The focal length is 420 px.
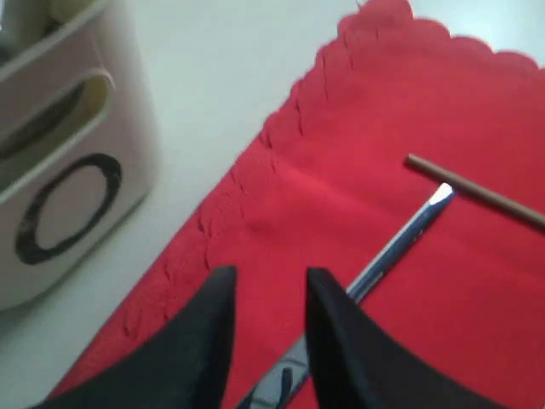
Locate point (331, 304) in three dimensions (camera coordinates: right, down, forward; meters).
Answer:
(0.014, 0.027, 0.094)

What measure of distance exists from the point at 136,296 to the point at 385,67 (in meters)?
0.24

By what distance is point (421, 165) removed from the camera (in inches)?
10.99

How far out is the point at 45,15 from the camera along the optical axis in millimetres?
244

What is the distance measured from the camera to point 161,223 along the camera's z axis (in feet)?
0.87

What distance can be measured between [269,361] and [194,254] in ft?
0.24

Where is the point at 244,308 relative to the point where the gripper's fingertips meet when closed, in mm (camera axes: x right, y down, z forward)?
(-16, 36, 112)

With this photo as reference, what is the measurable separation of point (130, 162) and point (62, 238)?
0.170ft

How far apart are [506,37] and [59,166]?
1.154ft

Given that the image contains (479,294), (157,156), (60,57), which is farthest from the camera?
(157,156)

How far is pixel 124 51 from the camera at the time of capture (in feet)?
0.60

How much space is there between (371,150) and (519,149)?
10.0 cm

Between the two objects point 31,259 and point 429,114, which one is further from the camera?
point 429,114

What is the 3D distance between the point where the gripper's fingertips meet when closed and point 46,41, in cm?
11.9

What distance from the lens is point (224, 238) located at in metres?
0.25

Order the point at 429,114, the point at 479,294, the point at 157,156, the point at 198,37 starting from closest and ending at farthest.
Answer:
1. the point at 479,294
2. the point at 157,156
3. the point at 429,114
4. the point at 198,37

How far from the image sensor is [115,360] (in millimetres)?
216

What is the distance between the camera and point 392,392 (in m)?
0.06

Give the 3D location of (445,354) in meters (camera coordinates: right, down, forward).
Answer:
(0.091, 0.088, 0.219)

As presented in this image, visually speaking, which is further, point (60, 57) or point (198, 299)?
point (60, 57)

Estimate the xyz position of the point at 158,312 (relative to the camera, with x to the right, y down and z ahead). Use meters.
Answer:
(-0.061, 0.069, 0.229)

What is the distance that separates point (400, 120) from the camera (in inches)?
11.91

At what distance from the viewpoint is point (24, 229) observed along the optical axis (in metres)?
0.19

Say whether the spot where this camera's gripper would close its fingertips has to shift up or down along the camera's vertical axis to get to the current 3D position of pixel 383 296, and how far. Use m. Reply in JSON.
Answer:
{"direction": "down", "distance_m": 0.031}

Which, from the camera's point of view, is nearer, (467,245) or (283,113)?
(467,245)

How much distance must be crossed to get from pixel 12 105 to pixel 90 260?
128 mm

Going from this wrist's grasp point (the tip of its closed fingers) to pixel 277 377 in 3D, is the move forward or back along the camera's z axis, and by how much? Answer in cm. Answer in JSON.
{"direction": "forward", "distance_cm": 9.4}
